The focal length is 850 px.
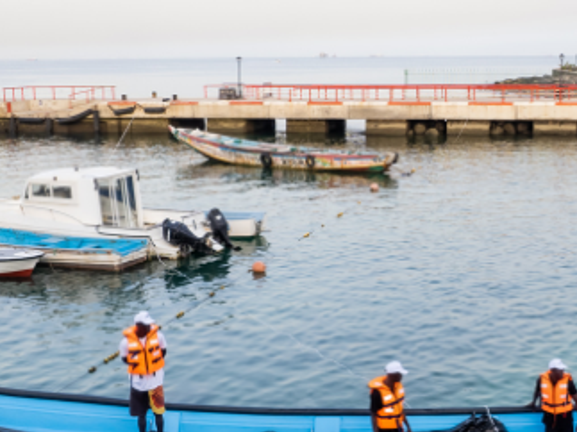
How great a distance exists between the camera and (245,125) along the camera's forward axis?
66821mm

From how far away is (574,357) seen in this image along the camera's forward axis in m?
17.9

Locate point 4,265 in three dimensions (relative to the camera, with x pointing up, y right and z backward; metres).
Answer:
(-1.56, -8.45, -27.73)

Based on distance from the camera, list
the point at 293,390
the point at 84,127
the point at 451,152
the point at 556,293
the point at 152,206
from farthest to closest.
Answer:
the point at 84,127
the point at 451,152
the point at 152,206
the point at 556,293
the point at 293,390

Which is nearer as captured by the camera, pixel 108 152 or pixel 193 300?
pixel 193 300

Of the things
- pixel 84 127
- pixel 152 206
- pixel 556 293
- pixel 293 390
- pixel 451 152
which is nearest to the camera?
pixel 293 390

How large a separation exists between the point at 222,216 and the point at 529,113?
116 feet

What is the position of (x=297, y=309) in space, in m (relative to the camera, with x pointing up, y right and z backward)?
(-2.54, 0.27, -23.20)

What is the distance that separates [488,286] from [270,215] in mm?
14744

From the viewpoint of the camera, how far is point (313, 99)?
65947 mm

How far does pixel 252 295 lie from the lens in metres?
25.0

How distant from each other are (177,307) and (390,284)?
6.04 m

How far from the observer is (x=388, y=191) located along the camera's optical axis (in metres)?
41.3

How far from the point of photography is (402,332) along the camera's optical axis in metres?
20.5

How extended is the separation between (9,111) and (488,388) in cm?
6209

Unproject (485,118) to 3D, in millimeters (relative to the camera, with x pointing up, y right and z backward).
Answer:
(7098, 14186, -60830)

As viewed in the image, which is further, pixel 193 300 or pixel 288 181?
pixel 288 181

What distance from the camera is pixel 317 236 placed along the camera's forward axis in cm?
3233

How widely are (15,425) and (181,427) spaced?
2.65 m

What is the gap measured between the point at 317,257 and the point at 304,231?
4588mm

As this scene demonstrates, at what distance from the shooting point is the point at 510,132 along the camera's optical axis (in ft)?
201

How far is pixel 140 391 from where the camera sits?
13.0 metres

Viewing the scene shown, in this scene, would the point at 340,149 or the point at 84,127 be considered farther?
the point at 84,127
